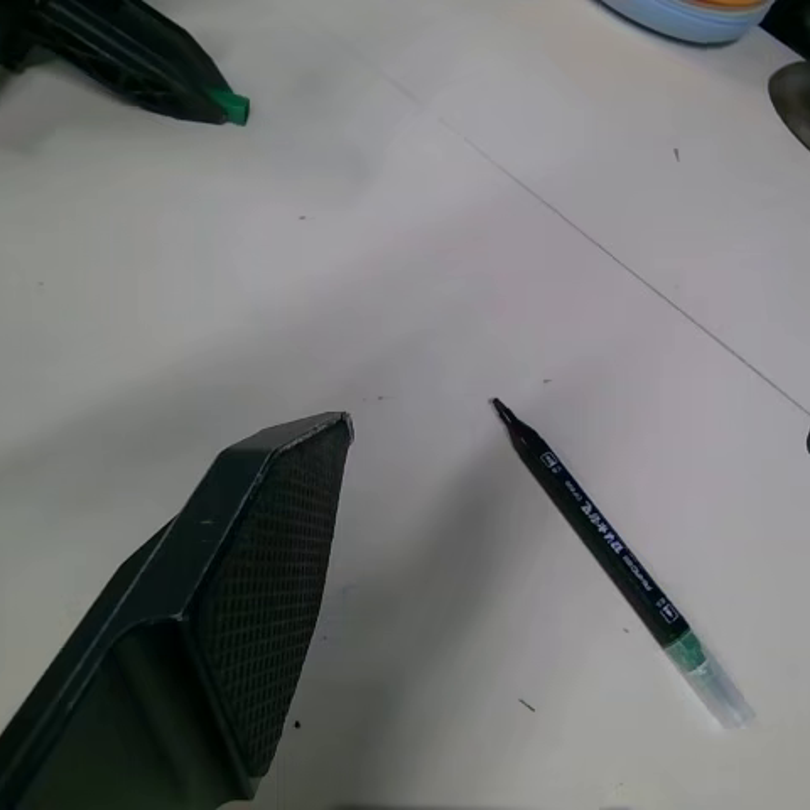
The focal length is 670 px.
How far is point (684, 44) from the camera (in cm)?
50.1
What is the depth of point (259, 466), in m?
0.074
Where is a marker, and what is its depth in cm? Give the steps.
Location: (601, 547)
Endpoints: (497, 398), (742, 725)
Size in pixels = √((742 - 497)² + (725 - 398)²) = 409 px
Actual size ≈ 13.9 cm
Distance = focal length × actual size / size in pixels = 670 × 13.9 / 409 = 22.8 cm
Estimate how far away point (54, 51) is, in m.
0.257
